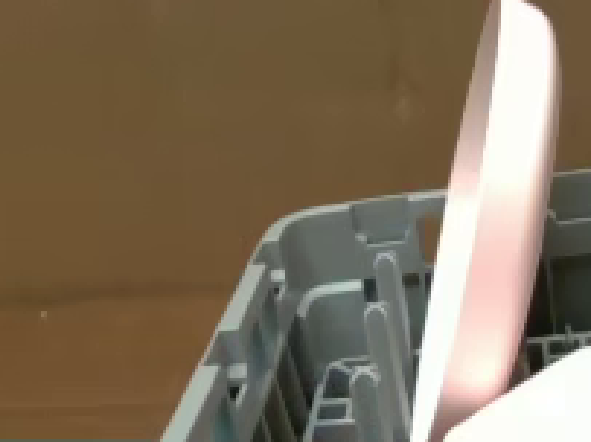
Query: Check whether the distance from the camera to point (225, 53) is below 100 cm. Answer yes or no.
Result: yes
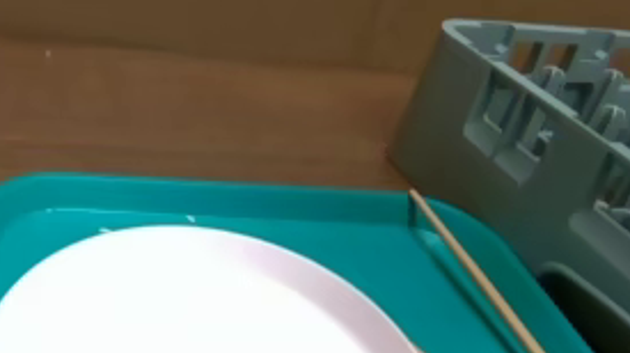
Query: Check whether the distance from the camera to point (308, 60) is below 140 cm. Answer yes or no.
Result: yes
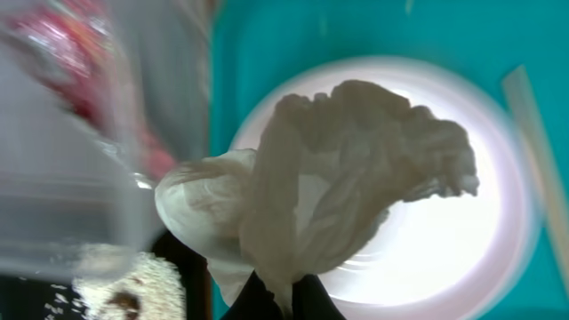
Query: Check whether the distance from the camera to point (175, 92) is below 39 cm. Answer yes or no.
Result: yes
